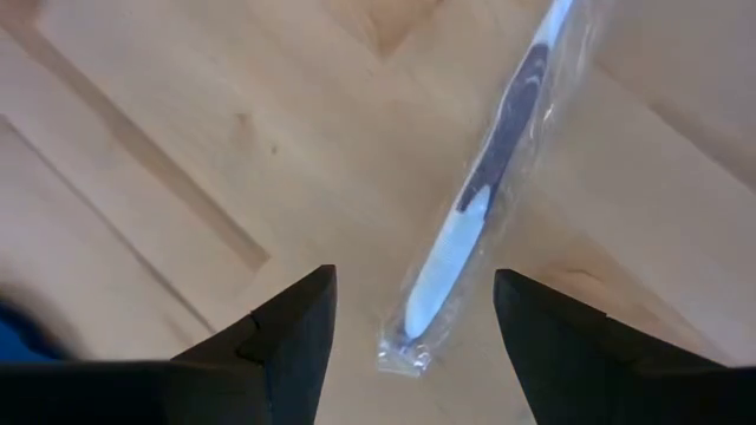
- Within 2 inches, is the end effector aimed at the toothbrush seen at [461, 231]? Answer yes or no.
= Yes
